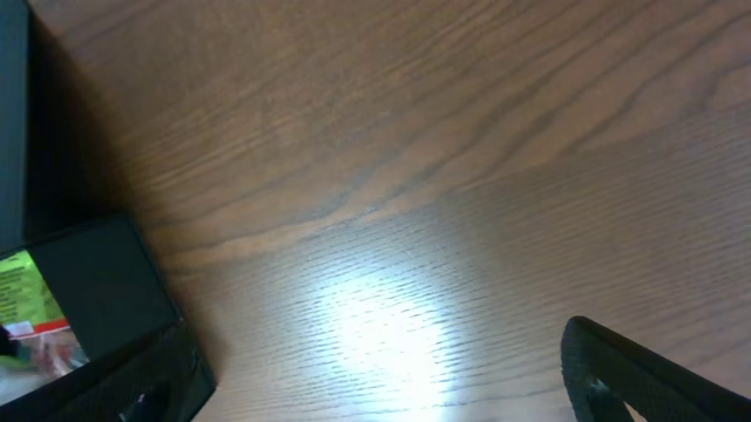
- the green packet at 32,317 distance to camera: 13.3 in
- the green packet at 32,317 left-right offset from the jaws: 12.0 in left
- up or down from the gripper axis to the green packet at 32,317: down
